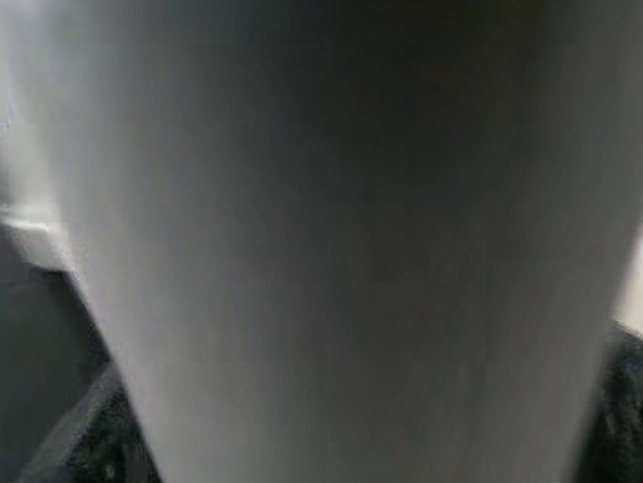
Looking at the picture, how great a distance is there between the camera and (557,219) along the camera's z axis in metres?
0.043

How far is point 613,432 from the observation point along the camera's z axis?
6.3 cm

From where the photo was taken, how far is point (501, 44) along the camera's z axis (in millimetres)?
36

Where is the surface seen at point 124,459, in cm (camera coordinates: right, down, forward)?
(-2.4, 2.7, 6.2)

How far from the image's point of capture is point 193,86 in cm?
3.9

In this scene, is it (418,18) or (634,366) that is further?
(634,366)

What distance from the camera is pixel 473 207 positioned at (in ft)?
0.133

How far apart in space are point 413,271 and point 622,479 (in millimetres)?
46

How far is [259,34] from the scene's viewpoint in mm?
37

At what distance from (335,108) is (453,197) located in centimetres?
1.2

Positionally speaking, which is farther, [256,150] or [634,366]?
[634,366]

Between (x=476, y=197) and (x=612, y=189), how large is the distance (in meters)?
0.014

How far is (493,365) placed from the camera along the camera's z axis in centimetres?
4.9

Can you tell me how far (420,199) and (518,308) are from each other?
0.59 inches

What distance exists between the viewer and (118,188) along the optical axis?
0.047m

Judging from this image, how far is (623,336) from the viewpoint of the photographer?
0.065 meters

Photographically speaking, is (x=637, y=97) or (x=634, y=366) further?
(x=634, y=366)

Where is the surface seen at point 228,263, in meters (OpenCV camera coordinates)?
(-0.008, 0.002, 0.045)

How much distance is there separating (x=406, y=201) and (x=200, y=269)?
20mm

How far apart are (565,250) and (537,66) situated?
0.055ft

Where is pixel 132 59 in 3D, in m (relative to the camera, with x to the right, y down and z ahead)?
(-0.014, -0.014, 0.039)
